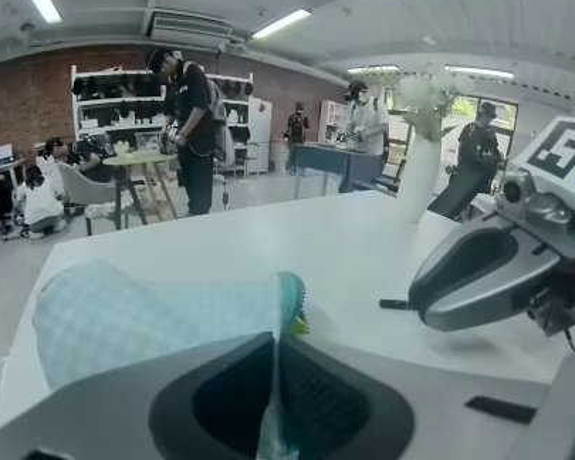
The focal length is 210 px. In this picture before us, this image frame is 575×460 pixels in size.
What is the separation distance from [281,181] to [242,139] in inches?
44.04

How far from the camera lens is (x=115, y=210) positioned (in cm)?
108.7

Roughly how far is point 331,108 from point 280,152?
199.0 centimetres

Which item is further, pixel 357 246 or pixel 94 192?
pixel 94 192

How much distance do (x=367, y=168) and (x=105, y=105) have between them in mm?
3744

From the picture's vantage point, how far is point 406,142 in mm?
5213

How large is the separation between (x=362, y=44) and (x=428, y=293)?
16.533 ft

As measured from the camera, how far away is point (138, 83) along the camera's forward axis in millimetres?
2425

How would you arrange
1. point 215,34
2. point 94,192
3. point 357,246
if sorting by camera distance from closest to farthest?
point 357,246 < point 94,192 < point 215,34

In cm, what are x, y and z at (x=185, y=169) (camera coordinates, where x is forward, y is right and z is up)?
(168.1, -87.0, 52.2)

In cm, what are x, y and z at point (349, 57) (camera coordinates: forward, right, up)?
(397.7, 144.8, 384.8)

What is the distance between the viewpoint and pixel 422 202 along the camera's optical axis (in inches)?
16.56

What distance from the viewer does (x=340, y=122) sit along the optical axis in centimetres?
548.1

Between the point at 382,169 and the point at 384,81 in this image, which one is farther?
the point at 384,81

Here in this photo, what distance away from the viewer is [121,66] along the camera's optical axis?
2409 millimetres

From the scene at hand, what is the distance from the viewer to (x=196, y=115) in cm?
139.0

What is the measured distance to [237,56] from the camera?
3.427 metres

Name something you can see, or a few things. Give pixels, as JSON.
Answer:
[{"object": "pouch", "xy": [142, 315]}]
